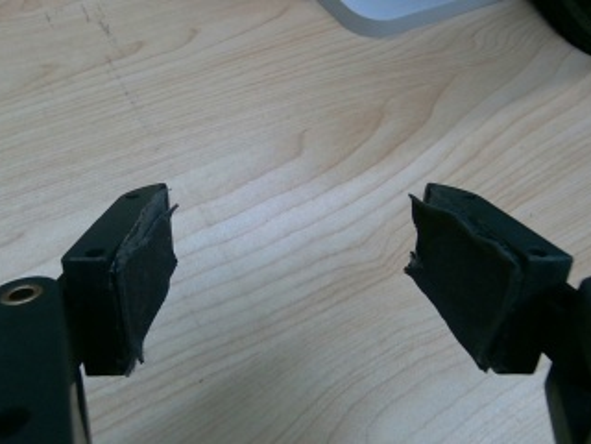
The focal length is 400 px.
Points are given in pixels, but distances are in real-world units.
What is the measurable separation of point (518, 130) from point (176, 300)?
0.204m

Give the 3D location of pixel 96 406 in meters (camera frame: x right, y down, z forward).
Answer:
(-0.066, 0.061, 0.128)

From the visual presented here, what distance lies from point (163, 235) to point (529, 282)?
78 mm

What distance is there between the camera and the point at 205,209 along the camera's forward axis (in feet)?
0.566

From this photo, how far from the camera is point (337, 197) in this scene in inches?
7.38

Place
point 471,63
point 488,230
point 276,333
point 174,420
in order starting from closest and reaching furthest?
point 488,230 → point 174,420 → point 276,333 → point 471,63

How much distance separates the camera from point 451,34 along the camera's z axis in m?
0.270

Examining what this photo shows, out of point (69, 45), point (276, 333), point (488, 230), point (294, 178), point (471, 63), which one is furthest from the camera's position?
point (471, 63)

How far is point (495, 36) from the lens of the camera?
27.7 centimetres

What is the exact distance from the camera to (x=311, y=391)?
14.2cm

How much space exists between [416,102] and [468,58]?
6.2cm

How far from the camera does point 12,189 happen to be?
0.532 ft

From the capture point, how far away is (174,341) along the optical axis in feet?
0.468

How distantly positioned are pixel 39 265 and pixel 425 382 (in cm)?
15.3

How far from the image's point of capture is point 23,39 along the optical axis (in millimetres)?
208

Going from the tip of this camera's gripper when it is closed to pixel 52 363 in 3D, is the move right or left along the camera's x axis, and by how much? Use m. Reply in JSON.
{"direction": "left", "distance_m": 0.032}

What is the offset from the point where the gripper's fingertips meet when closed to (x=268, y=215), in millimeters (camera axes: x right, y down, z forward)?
(-9, 2, 68)

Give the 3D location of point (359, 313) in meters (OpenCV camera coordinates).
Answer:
(0.025, 0.036, 0.160)

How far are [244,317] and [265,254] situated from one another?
28 millimetres

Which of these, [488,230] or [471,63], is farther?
[471,63]

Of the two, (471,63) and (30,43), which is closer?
(30,43)

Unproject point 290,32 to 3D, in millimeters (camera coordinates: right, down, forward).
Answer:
(-3, -116, 246)

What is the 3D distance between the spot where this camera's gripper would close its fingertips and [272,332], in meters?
0.063

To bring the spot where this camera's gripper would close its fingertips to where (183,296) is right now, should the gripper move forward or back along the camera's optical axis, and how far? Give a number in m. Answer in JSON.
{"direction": "forward", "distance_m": 0.044}

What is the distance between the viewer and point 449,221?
9.4cm

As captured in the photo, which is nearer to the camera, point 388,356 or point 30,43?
point 388,356

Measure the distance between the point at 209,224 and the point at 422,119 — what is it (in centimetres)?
13.1
